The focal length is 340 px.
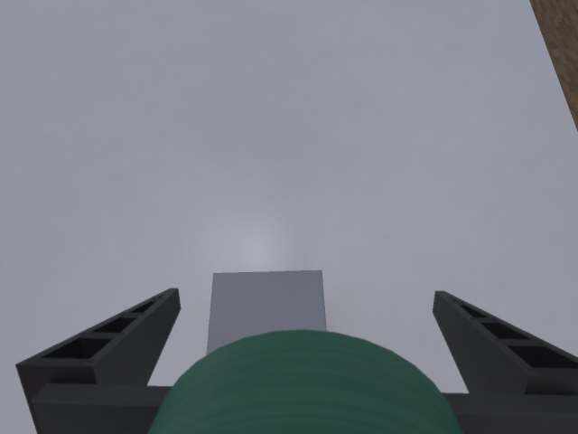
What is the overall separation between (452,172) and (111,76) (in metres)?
0.350

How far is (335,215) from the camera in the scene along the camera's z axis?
0.902ft

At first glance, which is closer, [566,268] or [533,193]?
[566,268]

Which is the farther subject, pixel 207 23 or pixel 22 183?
pixel 207 23

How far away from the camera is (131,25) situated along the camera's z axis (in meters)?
0.402

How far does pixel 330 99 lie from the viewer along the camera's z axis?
34.0 cm

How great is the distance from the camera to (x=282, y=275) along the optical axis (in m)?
0.188

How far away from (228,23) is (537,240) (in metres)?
0.387

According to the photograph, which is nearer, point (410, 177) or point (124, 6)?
point (410, 177)

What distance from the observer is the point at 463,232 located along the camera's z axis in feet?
0.876

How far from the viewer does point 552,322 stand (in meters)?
0.233

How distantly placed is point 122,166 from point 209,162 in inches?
2.98

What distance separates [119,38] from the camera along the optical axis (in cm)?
39.0

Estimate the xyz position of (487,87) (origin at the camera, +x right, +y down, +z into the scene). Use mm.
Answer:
(201, -132, 348)

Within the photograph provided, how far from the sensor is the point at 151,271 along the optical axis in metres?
0.252

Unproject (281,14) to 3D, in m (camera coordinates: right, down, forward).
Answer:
(-0.009, -0.244, 0.412)

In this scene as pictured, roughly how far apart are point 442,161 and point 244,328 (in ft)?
0.752

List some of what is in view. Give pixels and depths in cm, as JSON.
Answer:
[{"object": "box", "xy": [264, 304], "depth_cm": 18.0}]
